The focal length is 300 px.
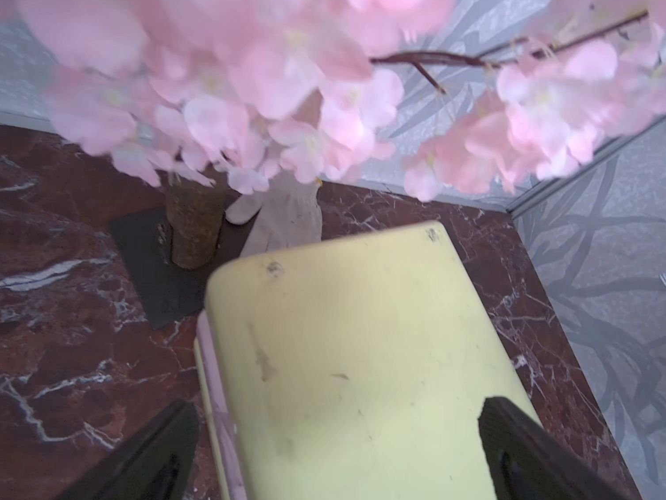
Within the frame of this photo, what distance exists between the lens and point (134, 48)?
0.278ft

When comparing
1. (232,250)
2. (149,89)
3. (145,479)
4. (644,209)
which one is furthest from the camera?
(644,209)

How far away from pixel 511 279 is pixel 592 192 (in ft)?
0.898

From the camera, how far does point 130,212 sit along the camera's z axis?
0.378 m

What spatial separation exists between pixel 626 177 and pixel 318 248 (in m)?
0.773

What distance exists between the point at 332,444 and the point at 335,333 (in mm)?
49

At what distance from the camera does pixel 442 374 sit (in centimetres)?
18.6

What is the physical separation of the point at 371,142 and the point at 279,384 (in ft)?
0.395

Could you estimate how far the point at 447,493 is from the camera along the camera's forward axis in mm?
157

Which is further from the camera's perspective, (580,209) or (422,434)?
(580,209)

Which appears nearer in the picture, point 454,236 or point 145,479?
point 145,479

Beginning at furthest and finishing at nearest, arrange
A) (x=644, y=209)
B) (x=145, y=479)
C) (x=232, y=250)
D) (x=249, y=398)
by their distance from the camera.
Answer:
(x=644, y=209) > (x=232, y=250) > (x=249, y=398) > (x=145, y=479)

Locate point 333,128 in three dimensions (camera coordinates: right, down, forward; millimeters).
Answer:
(0, -54, 141)

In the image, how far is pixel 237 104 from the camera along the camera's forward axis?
11.1cm

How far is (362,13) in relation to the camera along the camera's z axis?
0.073 m

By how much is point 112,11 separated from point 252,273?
4.40 inches

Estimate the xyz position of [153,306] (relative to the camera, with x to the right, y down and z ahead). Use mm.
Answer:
(-203, 60, 342)

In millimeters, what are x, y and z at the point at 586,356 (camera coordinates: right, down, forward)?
(572, 223, 663)

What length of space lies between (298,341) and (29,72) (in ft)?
1.524

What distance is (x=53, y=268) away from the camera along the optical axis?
32.2cm

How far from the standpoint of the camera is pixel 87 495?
0.199 feet

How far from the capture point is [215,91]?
4.23 inches

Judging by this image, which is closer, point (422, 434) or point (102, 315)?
point (422, 434)
